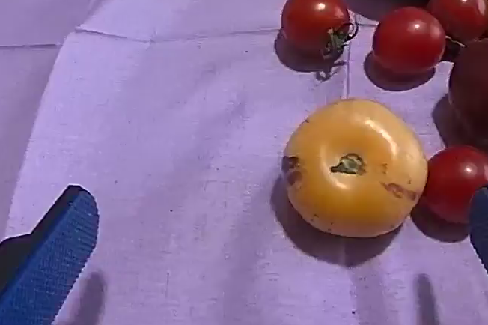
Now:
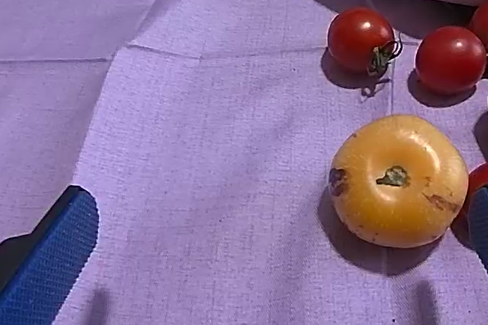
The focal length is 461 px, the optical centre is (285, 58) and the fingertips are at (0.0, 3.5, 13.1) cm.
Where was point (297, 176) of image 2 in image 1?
[249, 163]
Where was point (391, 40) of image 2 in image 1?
[346, 21]
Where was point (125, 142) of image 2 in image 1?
[74, 130]
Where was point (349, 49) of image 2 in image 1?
[303, 30]
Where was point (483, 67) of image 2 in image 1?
[443, 49]
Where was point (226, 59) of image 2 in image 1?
[177, 42]
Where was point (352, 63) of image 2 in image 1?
[306, 45]
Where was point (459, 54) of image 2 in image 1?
[417, 36]
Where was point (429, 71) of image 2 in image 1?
[387, 54]
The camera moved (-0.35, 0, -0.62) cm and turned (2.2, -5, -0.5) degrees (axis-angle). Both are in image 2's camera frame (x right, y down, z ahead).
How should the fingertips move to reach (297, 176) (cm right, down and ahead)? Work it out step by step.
In image 1: (249, 163)
Lens distortion: small
Corrected for the turn = (249, 163) rotated by (-2.2, 5, 0.5) degrees = (288, 181)
Disparity in x = 288 − 297 = -9 px, too small to triangulate
Depth by eye ≈ 17.3 cm
Right of the camera = (x − centre x) × depth / focal length = (297 − 285) × 17.3 / 461 = 0.5 cm
Down from the camera = (y − centre y) × depth / focal length = (176 − 58) × 17.3 / 461 = 4.4 cm
From the fingertips = (right, down, depth) − fingertips = (0.5, 4.4, 17.3) − (0.0, 3.5, 13.1) = (0.5, 0.9, 4.2) cm
Is that point where the fingertips would close? no
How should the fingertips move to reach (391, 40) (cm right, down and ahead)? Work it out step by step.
In image 1: (346, 21)
Lens distortion: small
Corrected for the turn = (346, 21) rotated by (-2.2, 5, 0.5) degrees = (388, 39)
Disparity in x = 388 − 391 = -3 px, too small to triangulate
Depth by eye ≈ 20.0 cm
Right of the camera = (x − centre x) × depth / focal length = (391 − 285) × 20.0 / 461 = 4.6 cm
Down from the camera = (y − centre y) × depth / focal length = (40 − 58) × 20.0 / 461 = -0.8 cm
From the fingertips = (right, down, depth) − fingertips = (4.6, -0.8, 20.0) − (0.0, 3.5, 13.1) = (4.6, -4.3, 6.9) cm
Is that point where the fingertips would close? no
